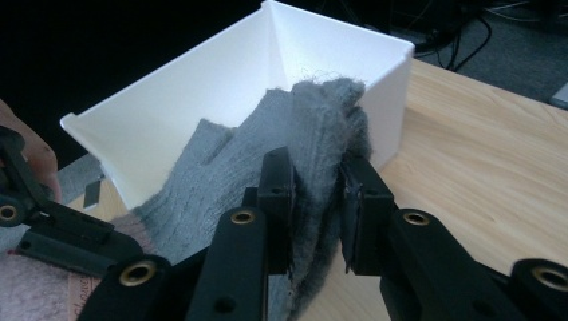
**Question:** How far back from the lens is the surface at (x=66, y=266), in millimeters? No need to be exact.
**Answer:** 102 mm.

**Question:** Estimate the real-world distance between the surface at (x=478, y=130) and the surface at (x=469, y=191). (Unit: millimeters) No need to be exact.
**Answer:** 96 mm.

**Question:** Under 50 mm from the camera, the surface at (x=310, y=110)?
**Answer:** No.

